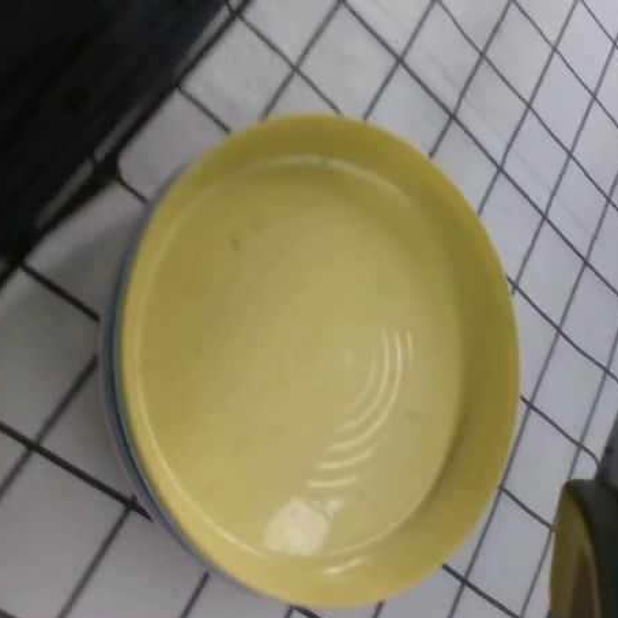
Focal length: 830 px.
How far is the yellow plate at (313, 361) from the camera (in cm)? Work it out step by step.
True size ≈ 18.9 cm
Opposite edges: (312, 115), (312, 606)
Size in pixels = 606 - 115 = 491 px
Distance from the camera = focal length * true size / size in pixels = 830 * 18.9 / 491 = 31.9 cm
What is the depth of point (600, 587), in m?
0.086
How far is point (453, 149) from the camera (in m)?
0.449
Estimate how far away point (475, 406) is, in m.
0.384
